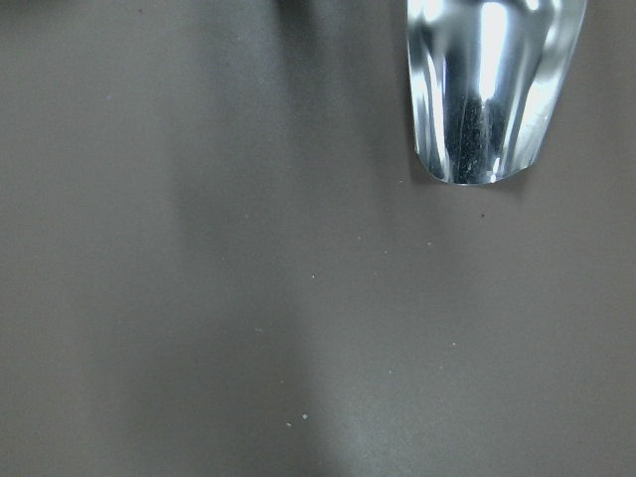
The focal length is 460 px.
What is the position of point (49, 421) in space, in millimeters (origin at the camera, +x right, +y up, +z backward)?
(-171, -117, -291)

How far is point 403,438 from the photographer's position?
286 mm

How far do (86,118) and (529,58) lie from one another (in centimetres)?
27.3

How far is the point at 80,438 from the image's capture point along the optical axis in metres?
0.290

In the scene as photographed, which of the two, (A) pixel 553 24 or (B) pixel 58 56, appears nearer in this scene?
(A) pixel 553 24

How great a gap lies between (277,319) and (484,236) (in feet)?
0.458

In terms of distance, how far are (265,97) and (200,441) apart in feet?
0.724

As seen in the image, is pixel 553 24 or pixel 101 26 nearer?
pixel 553 24

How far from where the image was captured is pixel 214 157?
0.290 m

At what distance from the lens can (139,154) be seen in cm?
29.1

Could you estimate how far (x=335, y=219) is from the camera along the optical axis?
289mm

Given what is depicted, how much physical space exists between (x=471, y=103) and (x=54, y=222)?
0.268 m

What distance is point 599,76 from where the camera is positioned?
0.941 ft

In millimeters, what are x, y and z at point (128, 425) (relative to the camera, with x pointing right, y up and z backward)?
(-120, -119, -290)

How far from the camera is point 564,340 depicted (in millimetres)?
286

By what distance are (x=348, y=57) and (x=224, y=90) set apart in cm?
8.1

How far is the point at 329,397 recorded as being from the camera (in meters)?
0.288

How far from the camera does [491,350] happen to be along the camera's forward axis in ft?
0.939

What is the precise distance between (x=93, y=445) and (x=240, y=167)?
19.9 centimetres

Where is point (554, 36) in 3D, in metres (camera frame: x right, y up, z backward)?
(0.137, 0.117, -0.267)
